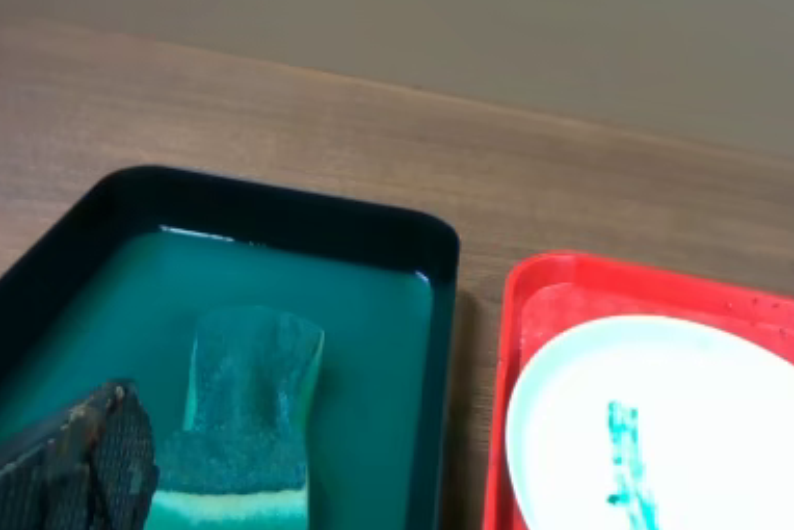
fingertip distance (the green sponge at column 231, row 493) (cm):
17
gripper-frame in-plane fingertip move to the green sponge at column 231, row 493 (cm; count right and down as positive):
[-9, 12]
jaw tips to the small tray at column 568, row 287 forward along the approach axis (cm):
26
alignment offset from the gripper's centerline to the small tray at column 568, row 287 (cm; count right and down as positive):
[5, 16]
